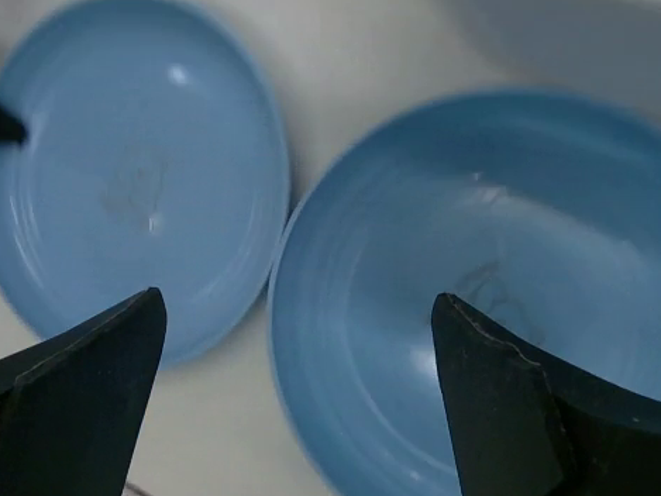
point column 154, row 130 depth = 31.0 cm
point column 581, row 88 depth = 23.1 cm
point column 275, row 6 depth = 28.8 cm
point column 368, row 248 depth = 26.3 cm
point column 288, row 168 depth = 26.3 cm
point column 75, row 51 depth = 31.3 cm
